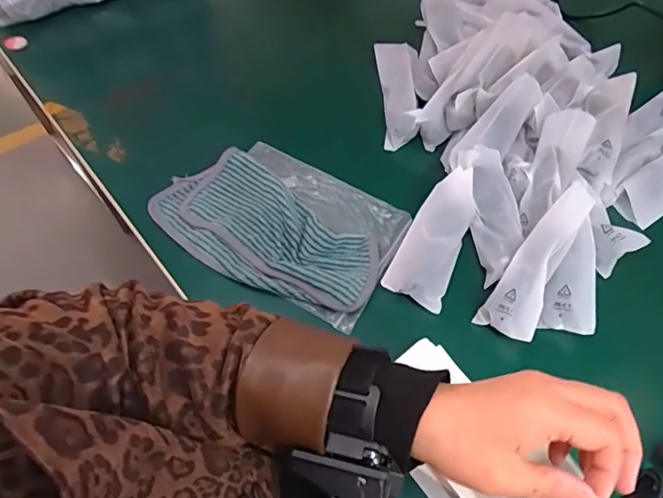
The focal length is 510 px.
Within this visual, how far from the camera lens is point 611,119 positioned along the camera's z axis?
547 mm

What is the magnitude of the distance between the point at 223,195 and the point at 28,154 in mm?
1296

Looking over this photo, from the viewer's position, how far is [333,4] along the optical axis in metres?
0.926

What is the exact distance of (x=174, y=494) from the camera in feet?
0.905

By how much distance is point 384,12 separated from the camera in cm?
96.7

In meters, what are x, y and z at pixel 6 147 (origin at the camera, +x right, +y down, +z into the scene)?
(-0.890, -0.270, 1.575)

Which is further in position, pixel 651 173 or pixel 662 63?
pixel 662 63

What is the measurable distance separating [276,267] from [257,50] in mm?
605

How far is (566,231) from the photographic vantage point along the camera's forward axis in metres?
0.450

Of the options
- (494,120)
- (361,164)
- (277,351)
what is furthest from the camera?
(361,164)

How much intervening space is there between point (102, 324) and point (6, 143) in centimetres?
150.7

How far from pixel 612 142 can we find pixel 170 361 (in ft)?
1.607

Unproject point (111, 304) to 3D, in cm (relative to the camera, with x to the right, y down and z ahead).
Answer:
(-13.1, 3.6, 32.4)

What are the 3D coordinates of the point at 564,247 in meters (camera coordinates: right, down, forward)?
(0.218, 0.000, 0.452)

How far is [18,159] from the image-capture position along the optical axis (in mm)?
1609

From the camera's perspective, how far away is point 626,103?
0.550 meters

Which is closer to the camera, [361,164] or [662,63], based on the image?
[662,63]

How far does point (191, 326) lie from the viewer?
0.322 metres

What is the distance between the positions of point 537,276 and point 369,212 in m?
0.183

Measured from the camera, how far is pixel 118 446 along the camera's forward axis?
24.5 centimetres

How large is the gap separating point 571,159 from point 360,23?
59.7cm

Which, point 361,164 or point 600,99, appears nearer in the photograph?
point 600,99

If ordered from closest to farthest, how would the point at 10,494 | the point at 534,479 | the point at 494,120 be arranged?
the point at 10,494 < the point at 534,479 < the point at 494,120
